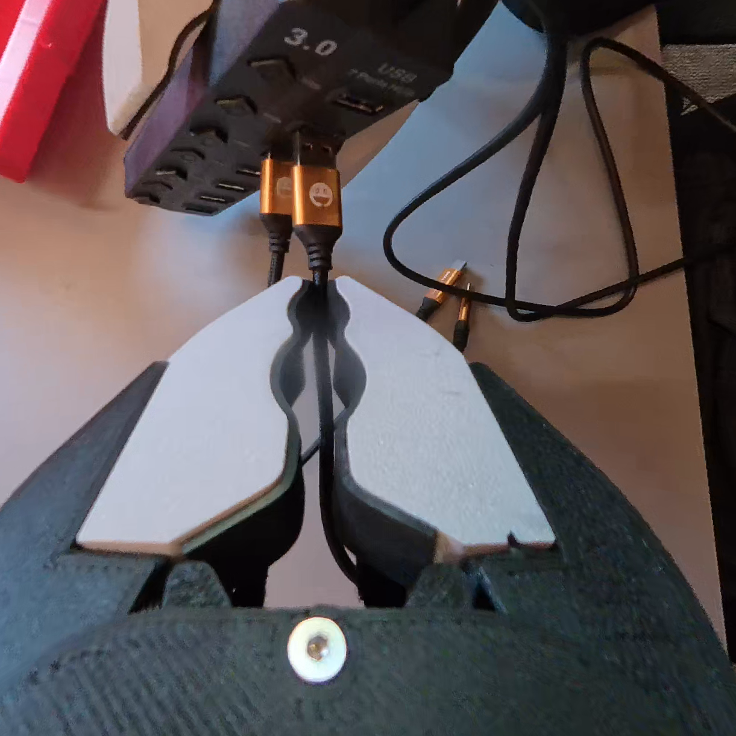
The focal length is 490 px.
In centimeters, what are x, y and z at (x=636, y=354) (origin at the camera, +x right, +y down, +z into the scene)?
(14.5, -1.1, 28.5)

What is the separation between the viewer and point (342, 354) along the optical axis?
99 mm

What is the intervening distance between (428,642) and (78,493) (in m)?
0.050

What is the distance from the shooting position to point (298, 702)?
4.9 cm

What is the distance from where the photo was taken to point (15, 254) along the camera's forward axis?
0.798 feet

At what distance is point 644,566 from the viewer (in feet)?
0.225

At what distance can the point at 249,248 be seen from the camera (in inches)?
10.19

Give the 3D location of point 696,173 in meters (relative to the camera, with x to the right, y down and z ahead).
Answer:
(0.187, -0.116, 0.291)

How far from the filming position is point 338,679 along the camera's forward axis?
0.052m

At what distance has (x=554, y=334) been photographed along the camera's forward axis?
0.280 meters

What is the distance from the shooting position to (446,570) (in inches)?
2.54

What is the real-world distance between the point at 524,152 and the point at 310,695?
0.950 ft

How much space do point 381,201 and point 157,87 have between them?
16.3 cm

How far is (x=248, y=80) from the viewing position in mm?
106

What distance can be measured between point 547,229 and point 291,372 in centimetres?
22.7

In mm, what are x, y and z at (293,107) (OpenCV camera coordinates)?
(-20, -67, 116)

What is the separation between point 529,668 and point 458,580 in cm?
1.2
